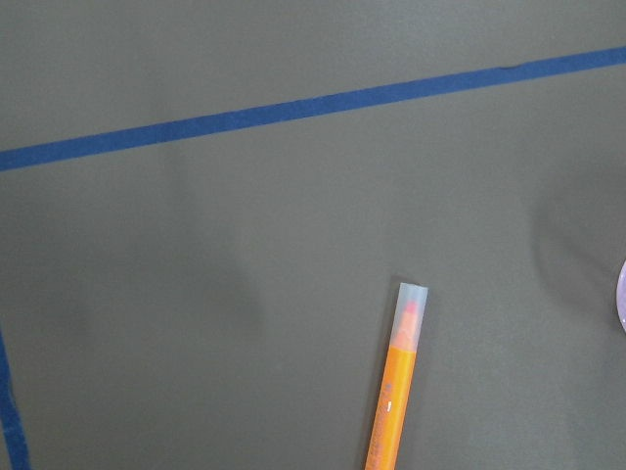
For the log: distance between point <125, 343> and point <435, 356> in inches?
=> 6.8
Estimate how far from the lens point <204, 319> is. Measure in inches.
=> 9.8
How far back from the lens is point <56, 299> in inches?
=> 9.4
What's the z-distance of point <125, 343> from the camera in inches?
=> 9.6
